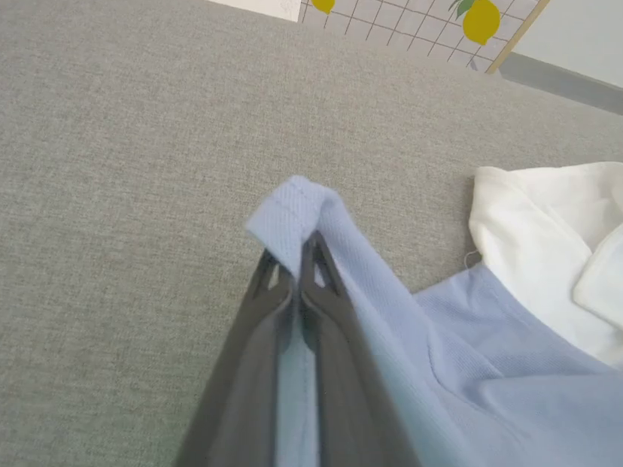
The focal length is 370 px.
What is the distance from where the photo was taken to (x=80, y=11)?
0.24m

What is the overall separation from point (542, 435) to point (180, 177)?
0.665 feet

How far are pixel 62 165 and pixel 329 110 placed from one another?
0.537 ft

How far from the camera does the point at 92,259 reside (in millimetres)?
160

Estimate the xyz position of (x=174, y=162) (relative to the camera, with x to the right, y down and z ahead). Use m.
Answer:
(-0.075, -0.039, 0.194)

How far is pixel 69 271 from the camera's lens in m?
0.15

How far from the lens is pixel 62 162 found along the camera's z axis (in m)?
0.18

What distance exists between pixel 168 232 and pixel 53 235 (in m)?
0.05

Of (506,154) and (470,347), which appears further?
(506,154)

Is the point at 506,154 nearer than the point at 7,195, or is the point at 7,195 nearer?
the point at 7,195

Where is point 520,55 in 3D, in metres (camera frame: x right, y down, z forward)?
(0.561, -0.482, 1.000)

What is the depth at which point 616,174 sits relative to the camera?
0.26 m

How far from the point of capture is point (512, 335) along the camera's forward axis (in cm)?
18.7

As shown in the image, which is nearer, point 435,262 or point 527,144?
point 435,262

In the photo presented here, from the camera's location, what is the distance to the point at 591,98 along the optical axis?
1.10 metres

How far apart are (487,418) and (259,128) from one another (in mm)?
185

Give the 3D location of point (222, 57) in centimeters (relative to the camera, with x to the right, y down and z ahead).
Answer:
(-6.3, -12.5, 25.0)

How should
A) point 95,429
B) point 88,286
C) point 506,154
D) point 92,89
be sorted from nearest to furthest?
point 95,429, point 88,286, point 92,89, point 506,154

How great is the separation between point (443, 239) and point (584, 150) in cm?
18.6

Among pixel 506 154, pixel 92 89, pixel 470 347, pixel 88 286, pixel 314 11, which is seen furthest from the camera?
pixel 314 11

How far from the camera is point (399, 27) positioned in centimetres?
77.2

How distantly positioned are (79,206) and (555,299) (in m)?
0.25

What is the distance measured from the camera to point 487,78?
1.114 ft
